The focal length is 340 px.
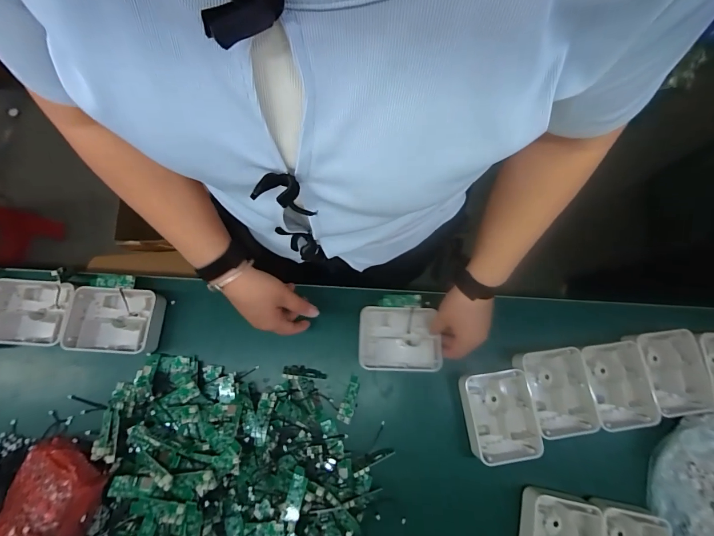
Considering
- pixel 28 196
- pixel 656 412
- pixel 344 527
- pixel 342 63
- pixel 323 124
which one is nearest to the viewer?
pixel 342 63

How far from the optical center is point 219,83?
0.181 metres

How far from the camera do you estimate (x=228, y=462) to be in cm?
46.1

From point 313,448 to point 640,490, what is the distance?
500 millimetres

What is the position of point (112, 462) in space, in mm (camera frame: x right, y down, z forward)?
(-340, 269, 473)

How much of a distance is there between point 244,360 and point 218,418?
0.092 m

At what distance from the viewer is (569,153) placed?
341 mm

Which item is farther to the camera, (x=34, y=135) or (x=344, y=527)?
(x=34, y=135)

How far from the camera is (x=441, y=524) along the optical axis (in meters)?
0.609

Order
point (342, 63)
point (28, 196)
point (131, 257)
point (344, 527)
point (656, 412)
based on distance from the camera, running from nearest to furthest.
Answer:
point (342, 63) → point (344, 527) → point (656, 412) → point (131, 257) → point (28, 196)

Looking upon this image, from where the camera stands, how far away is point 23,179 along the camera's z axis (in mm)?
1251

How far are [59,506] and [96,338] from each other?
22.4cm

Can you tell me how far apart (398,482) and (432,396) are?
0.179 meters

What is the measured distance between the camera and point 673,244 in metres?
1.163

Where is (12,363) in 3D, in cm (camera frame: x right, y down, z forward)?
(-55.9, 15.4, 55.3)

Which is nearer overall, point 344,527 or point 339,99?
point 339,99

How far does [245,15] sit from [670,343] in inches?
29.09

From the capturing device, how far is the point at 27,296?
0.545 meters

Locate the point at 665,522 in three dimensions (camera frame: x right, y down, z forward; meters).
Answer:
(0.430, 0.355, 0.475)

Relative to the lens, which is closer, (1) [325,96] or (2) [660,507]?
(1) [325,96]

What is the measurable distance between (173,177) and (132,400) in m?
0.361

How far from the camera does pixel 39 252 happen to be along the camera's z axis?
1206mm

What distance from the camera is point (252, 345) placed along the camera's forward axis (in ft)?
1.854
